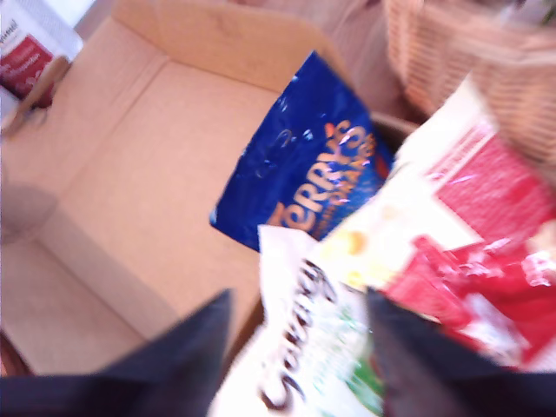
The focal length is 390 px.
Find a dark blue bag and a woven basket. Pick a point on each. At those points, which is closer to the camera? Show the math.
Dark blue bag: at (315, 160), depth ≈ 22.1 cm
Woven basket: at (445, 39), depth ≈ 19.5 cm
Compare the depths: 19.5 < 22.1
Closer to the camera: woven basket
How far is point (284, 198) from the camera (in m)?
0.216
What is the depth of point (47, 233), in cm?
30.5
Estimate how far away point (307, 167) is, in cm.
22.0
